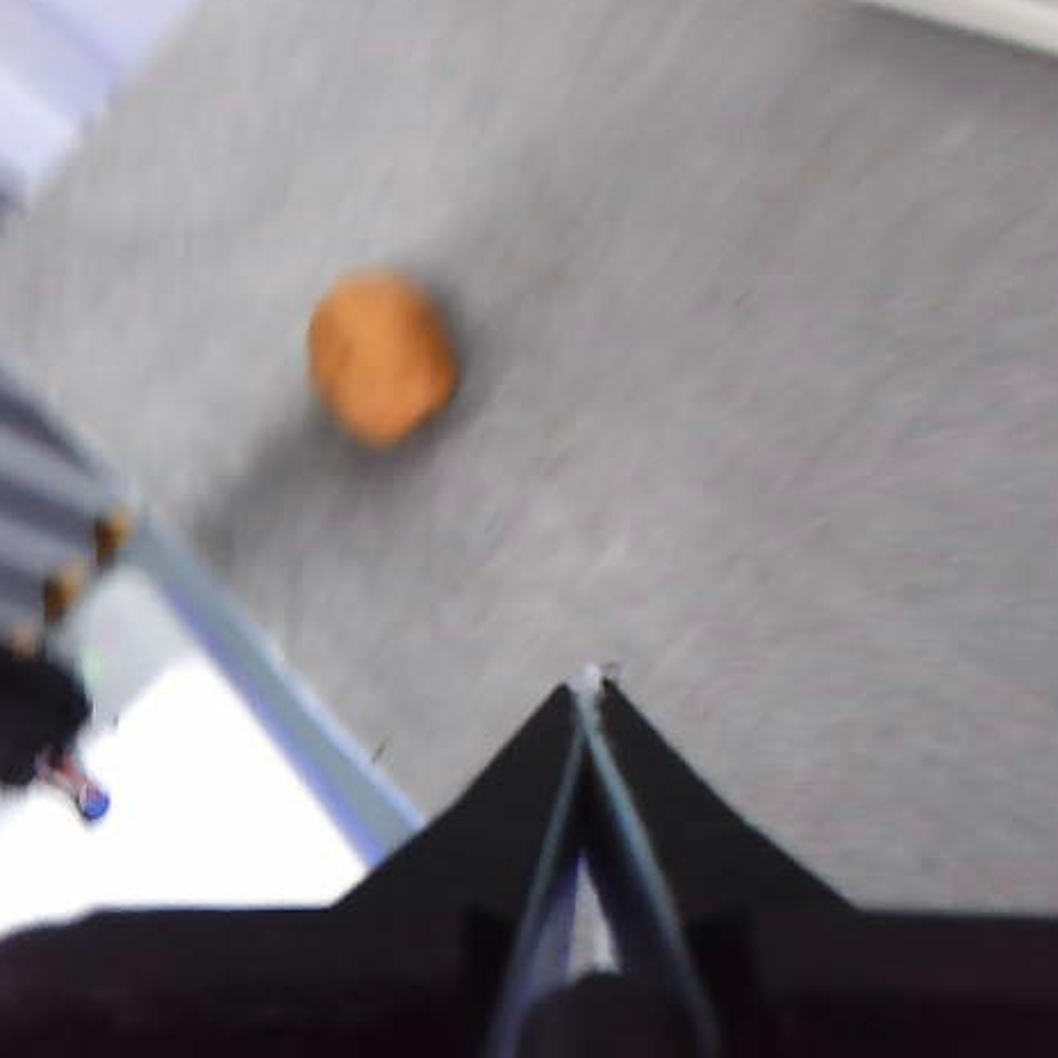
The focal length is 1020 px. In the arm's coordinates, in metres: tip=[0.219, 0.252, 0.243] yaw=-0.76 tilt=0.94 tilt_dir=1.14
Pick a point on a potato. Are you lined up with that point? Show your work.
Potato: pixel (383, 358)
Spot straight below the gripper: (881, 919)
Offset right in the picture ≈ -0.183 m
Offset up in the picture ≈ 0.236 m
Picture right, in the arm's axes = (cos(yaw), sin(yaw)) = (cos(-0.76), sin(-0.76)) = (0.725, -0.689)
Picture up, in the arm's axes = (-sin(yaw), cos(yaw)) = (0.689, 0.725)
Move = offset right × picture right + offset up × picture up = -0.183 × (0.725, -0.689) + 0.236 × (0.689, 0.725) = (0.030, 0.297) m
Goal = tip + move = (0.219, 0.252) + (0.030, 0.297) = (0.249, 0.549) m
Distance to move = √(0.030² + 0.297²) = 0.299 m
Lined up (within 0.02 m)? 0.299 ≥ 0.02, so no
